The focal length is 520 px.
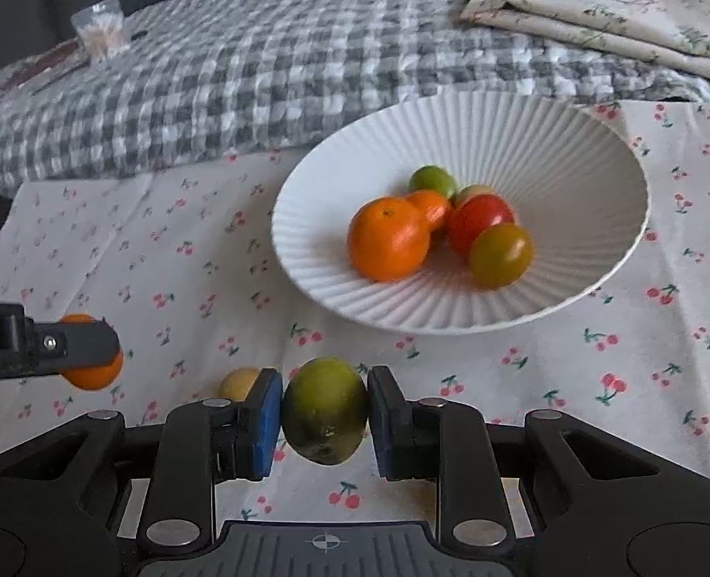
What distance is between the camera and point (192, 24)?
2.011 feet

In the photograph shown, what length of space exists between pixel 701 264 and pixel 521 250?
118 millimetres

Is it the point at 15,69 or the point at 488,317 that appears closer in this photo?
the point at 488,317

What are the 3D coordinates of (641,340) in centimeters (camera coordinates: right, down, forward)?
(14.3, 2.8, 23.3)

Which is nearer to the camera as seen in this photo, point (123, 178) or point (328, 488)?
point (328, 488)

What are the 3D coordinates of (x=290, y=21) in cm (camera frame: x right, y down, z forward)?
(-6.4, -27.3, 48.5)

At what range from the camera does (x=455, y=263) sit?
28.5cm

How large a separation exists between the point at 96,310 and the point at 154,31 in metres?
0.504

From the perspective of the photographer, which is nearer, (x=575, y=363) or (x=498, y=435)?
(x=498, y=435)

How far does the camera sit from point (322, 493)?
0.223 metres

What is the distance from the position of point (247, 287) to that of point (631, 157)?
24.6cm

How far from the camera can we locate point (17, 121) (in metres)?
0.522

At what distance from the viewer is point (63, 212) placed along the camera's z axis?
0.462m

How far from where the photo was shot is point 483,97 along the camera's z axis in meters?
0.350

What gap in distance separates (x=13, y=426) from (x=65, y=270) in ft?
0.498

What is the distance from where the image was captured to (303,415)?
0.404 feet

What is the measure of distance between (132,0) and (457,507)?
3.565ft

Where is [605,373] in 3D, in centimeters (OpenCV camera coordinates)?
(11.9, 4.1, 22.7)

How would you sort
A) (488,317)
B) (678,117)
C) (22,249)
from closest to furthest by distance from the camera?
(488,317), (678,117), (22,249)

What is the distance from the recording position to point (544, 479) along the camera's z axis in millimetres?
77

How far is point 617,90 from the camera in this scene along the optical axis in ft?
1.119

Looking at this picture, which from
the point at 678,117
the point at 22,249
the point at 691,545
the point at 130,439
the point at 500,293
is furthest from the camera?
the point at 22,249

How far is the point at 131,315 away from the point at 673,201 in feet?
1.205
